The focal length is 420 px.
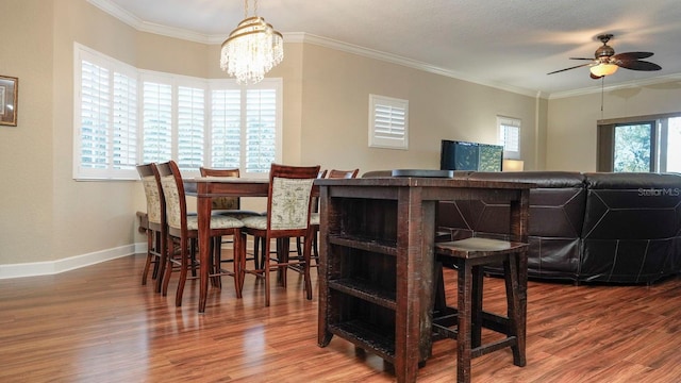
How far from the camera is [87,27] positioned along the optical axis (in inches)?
165

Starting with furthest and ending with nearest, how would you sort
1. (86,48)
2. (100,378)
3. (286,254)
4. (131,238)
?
(131,238) → (86,48) → (286,254) → (100,378)

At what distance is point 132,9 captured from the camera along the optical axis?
4547 millimetres

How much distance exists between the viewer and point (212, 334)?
231 centimetres

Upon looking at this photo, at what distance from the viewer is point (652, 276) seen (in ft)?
11.6

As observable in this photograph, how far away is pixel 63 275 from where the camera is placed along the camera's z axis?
3.74 meters

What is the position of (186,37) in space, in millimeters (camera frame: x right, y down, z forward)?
(-1901, -1901, 5199)

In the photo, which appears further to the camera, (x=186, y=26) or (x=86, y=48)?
(x=186, y=26)

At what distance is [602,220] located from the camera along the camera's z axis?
3.40 metres

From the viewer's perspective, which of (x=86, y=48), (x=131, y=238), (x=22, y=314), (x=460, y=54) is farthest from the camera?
(x=460, y=54)

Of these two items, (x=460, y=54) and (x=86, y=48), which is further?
(x=460, y=54)

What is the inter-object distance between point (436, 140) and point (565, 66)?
231cm

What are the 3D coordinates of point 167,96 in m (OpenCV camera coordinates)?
(-2.10, -1.16, 5.11)

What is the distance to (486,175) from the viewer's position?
3467 mm

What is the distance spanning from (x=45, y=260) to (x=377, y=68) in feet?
15.1

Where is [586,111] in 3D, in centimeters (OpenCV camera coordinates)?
(476, -155, 812)

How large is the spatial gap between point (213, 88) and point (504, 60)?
14.0 feet

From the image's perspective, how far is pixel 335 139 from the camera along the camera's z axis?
18.6 ft

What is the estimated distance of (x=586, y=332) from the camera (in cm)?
241

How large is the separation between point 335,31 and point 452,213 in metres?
2.72

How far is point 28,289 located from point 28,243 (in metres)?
0.70

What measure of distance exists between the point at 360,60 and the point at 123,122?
3.14 metres
